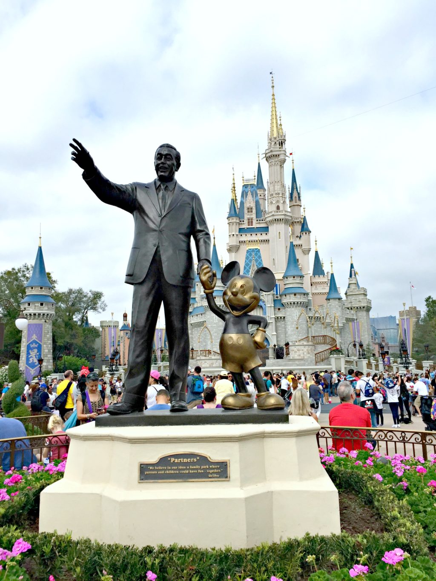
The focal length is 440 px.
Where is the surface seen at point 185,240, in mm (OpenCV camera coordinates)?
(-328, -499, 4336)

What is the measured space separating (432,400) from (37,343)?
102 feet

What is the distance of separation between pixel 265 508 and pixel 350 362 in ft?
115

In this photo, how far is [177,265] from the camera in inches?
165

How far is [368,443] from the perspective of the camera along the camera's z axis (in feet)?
18.4

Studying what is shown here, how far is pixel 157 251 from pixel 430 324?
5543cm

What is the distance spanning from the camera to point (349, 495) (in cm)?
426

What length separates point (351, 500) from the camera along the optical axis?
4.12 metres

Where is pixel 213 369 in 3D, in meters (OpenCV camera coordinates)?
(-0.32, 6.17, 34.03)

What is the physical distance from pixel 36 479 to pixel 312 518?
2.88 meters

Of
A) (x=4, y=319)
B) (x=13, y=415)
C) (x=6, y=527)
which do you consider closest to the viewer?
(x=6, y=527)

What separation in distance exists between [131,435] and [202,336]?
148 feet

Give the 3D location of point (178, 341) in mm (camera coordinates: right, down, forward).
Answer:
(-390, 497, 4281)

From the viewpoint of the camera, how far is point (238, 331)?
13.5 ft

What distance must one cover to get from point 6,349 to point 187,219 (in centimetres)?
4422

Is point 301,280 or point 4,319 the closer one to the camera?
point 4,319

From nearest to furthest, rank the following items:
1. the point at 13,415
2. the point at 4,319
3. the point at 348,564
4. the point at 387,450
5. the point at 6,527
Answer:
the point at 348,564
the point at 6,527
the point at 387,450
the point at 13,415
the point at 4,319

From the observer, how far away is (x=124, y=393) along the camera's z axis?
408 centimetres

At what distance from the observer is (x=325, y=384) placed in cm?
1938

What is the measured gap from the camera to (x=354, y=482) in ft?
14.1

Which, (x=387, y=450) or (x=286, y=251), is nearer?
(x=387, y=450)

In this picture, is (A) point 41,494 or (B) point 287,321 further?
(B) point 287,321

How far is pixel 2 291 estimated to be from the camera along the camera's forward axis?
140ft
